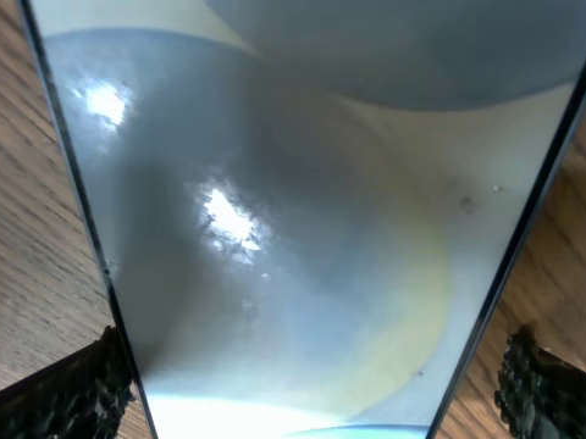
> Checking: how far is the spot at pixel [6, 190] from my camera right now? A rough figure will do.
82 mm or so.
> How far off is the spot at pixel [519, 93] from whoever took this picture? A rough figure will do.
58 mm or so.
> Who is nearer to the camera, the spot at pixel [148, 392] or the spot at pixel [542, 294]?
The spot at pixel [542, 294] is closest.
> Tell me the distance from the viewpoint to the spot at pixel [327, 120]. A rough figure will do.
Its depth is about 63 mm.
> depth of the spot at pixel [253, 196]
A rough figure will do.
Close to 71 mm.
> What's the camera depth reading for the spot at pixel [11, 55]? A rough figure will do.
About 66 mm from the camera.
